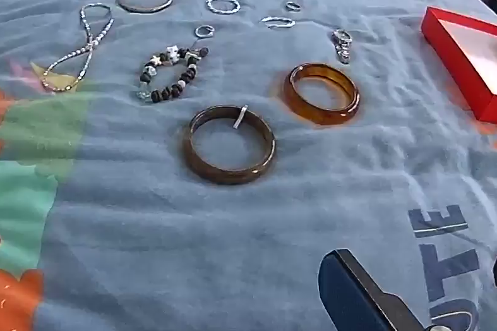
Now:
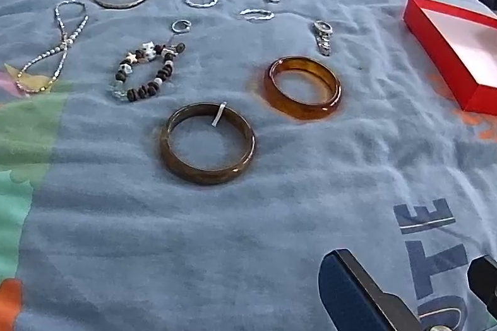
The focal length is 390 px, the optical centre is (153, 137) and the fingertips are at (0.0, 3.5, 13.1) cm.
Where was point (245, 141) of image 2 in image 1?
[265, 143]
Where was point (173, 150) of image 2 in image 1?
[196, 151]
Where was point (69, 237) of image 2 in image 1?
[93, 231]
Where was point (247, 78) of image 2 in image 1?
[269, 83]
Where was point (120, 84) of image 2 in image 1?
[145, 86]
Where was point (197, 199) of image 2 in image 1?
[219, 198]
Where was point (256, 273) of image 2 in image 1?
[275, 270]
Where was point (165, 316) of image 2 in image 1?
[185, 310]
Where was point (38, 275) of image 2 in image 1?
[61, 267]
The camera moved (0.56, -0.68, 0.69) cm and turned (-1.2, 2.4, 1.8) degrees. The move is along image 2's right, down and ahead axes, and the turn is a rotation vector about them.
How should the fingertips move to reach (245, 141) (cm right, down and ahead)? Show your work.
In image 1: (265, 143)
Lens distortion: small
Corrected for the turn = (265, 143) rotated by (1.2, -2.4, -1.8) degrees = (248, 132)
Shift in y = 132 - 141 = -9 px, too small to triangulate
Estimated depth ≈ 29.8 cm
Right of the camera = (x - centre x) * depth / focal length = (245 - 153) * 29.8 / 390 = 7.0 cm
Down from the camera = (y - centre y) * depth / focal length = (141 - 137) * 29.8 / 390 = 0.3 cm
Offset = (right, down, depth) - fingertips = (7.0, 0.3, 29.8) - (0.0, 3.5, 13.1) = (7.0, -3.2, 16.7) cm
If I closed now, would that point be between the fingertips? no
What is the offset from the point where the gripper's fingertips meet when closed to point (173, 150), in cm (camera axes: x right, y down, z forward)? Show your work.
In image 1: (196, 151)
Lens distortion: small
Corrected for the turn = (196, 151) rotated by (1.2, -2.4, -1.8) degrees = (180, 142)
Shift in y = 142 - 150 = -8 px, too small to triangulate
Estimated depth ≈ 29.0 cm
Right of the camera = (x - centre x) * depth / focal length = (173 - 153) * 29.0 / 390 = 1.5 cm
Down from the camera = (y - centre y) * depth / focal length = (150 - 137) * 29.0 / 390 = 1.0 cm
Offset = (right, down, depth) - fingertips = (1.5, 1.0, 29.0) - (0.0, 3.5, 13.1) = (1.5, -2.5, 15.9) cm
If I closed now, would that point be between the fingertips? no
